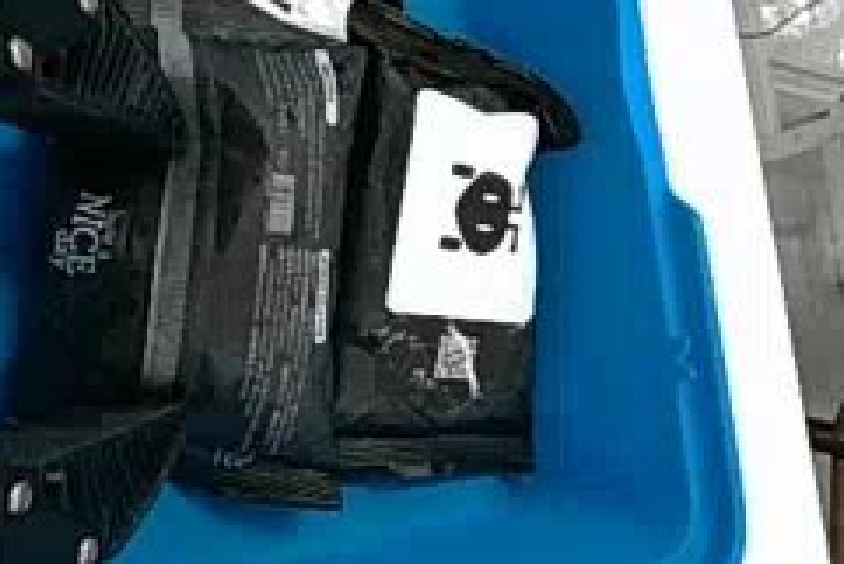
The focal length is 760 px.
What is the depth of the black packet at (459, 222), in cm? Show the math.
Physical size ≈ 13.8 cm
Edge pixels: (448, 472), (467, 42)
Size in the image = √((467 − 448)² + (472 − 42)²) = 430 px
Depth = focal length × physical size ÷ size in the image = 760 × 13.8 ÷ 430 = 24.4 cm
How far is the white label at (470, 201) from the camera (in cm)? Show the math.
Physical size ≈ 6.4 cm
Edge pixels: (459, 316), (479, 114)
Size in the image = √((479 − 459)² + (316 − 114)²) = 203 px
Depth = focal length × physical size ÷ size in the image = 760 × 6.4 ÷ 203 = 24.0 cm
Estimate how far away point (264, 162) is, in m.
0.195
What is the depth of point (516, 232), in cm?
25.5
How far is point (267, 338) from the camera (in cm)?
19.8
